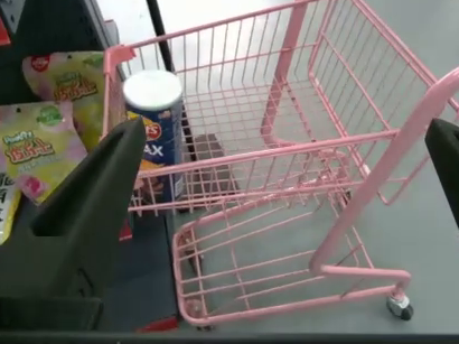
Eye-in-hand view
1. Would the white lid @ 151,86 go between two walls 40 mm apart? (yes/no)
no
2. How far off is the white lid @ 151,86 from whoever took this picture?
~433 mm
